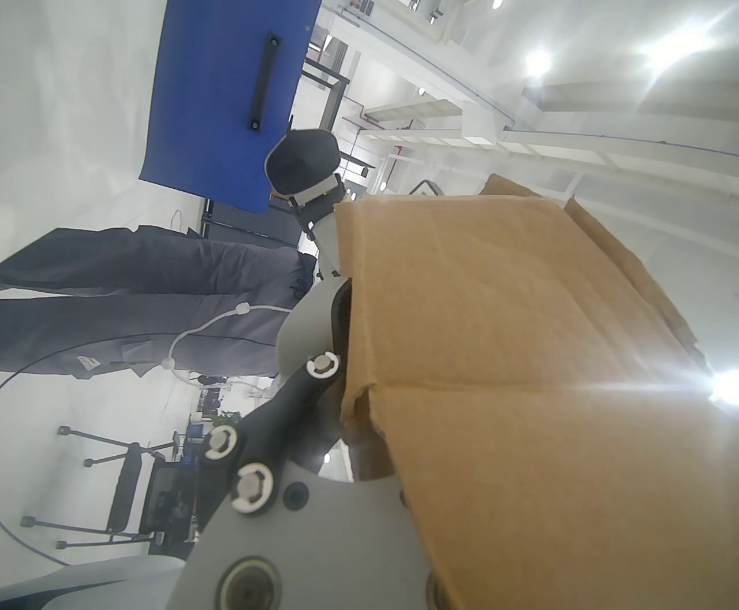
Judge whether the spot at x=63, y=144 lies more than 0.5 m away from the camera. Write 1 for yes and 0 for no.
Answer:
0
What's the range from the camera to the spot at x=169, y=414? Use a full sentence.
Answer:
The spot at x=169, y=414 has a depth from the camera of 3.52 m.
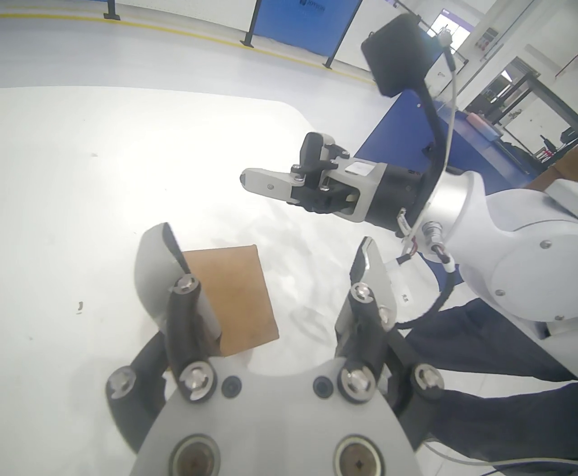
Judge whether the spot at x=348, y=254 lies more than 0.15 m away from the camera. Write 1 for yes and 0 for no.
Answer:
1
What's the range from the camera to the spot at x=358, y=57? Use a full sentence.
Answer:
The spot at x=358, y=57 has a depth from the camera of 3.30 m.
